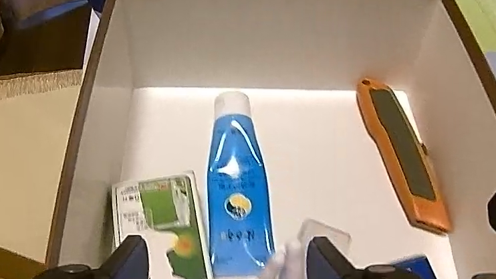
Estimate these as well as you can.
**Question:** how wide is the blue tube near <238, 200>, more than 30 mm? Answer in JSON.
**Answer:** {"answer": true}

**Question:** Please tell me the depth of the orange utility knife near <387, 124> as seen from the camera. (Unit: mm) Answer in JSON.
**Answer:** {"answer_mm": 377}

